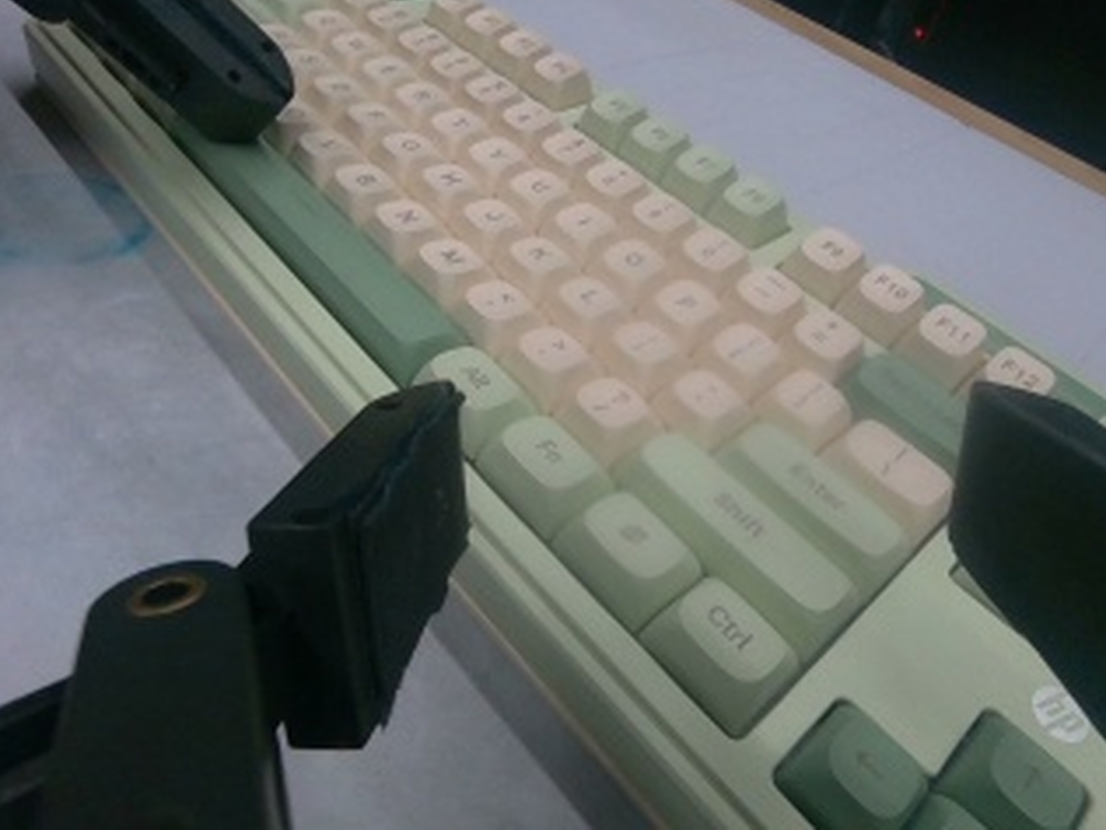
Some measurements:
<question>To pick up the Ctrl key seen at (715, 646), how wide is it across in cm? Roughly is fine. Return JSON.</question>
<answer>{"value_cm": 2}</answer>
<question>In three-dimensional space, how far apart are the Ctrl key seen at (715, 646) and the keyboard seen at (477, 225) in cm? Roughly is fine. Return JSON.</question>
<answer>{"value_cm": 12}</answer>
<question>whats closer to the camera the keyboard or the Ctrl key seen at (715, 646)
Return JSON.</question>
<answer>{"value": "Ctrl key"}</answer>
